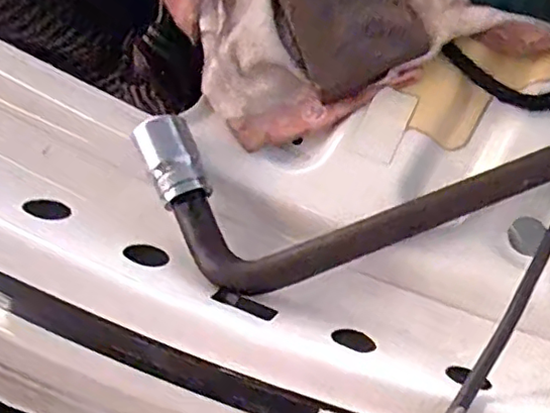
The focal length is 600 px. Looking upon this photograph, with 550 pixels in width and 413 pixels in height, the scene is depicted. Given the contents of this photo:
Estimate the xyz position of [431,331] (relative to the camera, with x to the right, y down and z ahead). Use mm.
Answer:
(72, 57, 266)

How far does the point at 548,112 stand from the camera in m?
0.284

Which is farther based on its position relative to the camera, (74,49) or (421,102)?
(74,49)

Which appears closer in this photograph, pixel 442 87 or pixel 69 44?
pixel 442 87

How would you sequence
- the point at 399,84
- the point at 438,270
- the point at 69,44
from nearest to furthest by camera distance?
the point at 438,270 → the point at 399,84 → the point at 69,44

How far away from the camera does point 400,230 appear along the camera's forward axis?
263 millimetres

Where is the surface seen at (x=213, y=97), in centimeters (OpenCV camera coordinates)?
(-2.8, -5.3, 30.0)

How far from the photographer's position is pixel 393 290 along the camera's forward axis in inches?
10.52

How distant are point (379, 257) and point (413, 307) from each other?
1.10 inches

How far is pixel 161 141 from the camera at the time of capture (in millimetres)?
279

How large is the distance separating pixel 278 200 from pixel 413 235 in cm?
6.8

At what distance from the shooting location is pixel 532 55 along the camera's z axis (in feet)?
0.956

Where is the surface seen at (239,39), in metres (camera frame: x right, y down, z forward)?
(-0.016, -0.084, 0.309)

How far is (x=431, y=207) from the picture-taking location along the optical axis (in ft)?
0.855

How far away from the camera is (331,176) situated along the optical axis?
11.50 inches

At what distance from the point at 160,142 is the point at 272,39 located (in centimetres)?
7.9

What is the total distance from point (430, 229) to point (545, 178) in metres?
0.059

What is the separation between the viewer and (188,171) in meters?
0.273

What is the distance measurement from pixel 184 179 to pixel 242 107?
1.97 inches

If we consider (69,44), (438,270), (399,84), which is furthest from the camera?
(69,44)

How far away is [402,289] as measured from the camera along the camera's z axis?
10.52 inches
